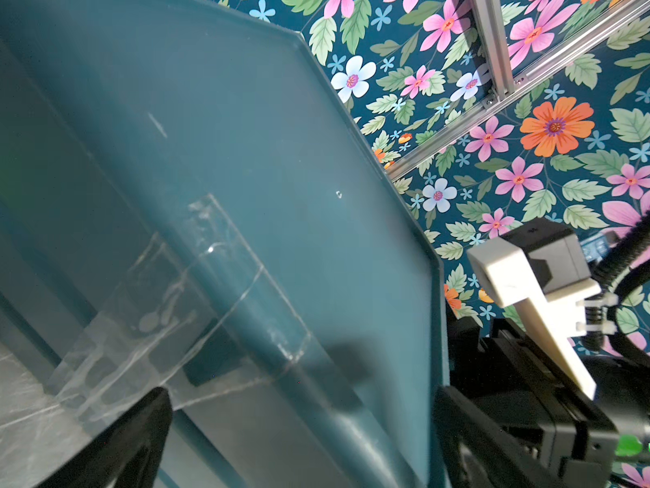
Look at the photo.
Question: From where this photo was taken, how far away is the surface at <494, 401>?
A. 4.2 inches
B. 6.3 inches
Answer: B. 6.3 inches

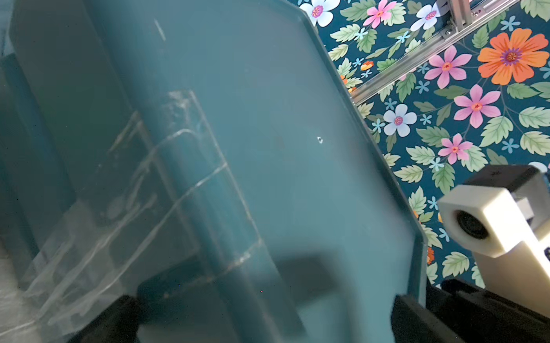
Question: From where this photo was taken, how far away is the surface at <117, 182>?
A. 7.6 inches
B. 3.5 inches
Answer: B. 3.5 inches

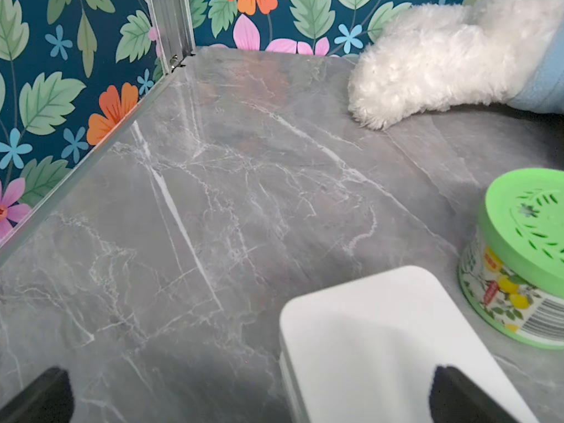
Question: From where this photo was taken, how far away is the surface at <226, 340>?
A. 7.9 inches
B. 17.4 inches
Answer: A. 7.9 inches

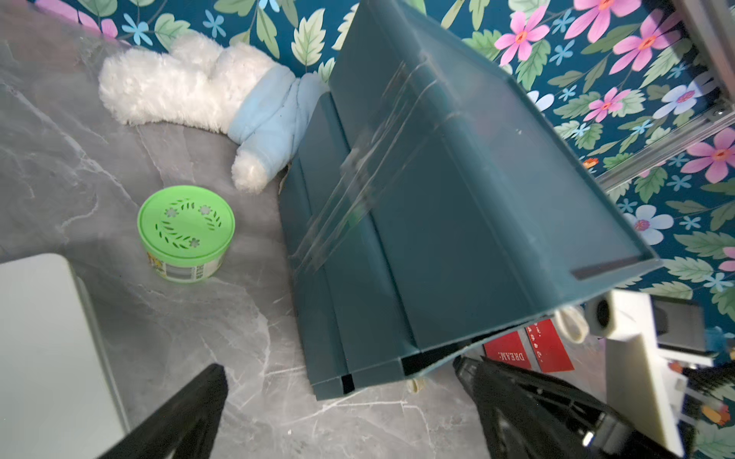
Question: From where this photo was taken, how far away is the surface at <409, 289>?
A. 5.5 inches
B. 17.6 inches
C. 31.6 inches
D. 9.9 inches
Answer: A. 5.5 inches

